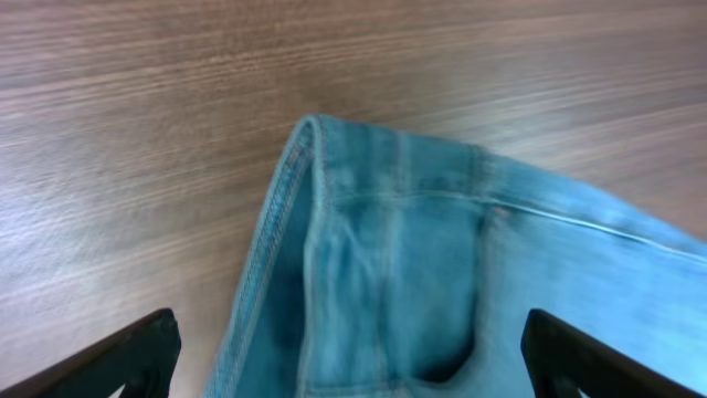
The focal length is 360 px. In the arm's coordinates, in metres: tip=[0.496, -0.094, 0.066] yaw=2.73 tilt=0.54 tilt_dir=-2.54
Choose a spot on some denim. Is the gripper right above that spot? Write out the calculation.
Denim: at (425, 238)
Going straight down, the gripper lands at: (306, 275)
Gap right in the image ≈ 0.060 m
Gap up in the image ≈ 0.014 m
Image right, in the arm's axes = (cos(yaw), sin(yaw)) = (cos(2.73), sin(2.73)) = (-0.916, 0.400)
Image up, in the arm's axes = (-sin(yaw), cos(yaw)) = (-0.400, -0.916)
Move = gap right × image right + gap up × image up = 0.060 × (-0.916, 0.400) + 0.014 × (-0.400, -0.916) = (-0.061, 0.011) m
Target = tip + move = (0.496, -0.094) + (-0.061, 0.011) = (0.435, -0.083) m
Distance to move = √((-0.061)² + 0.011²) = 0.062 m
Lined up (within 0.02 m)? 0.062 ≥ 0.02, so no
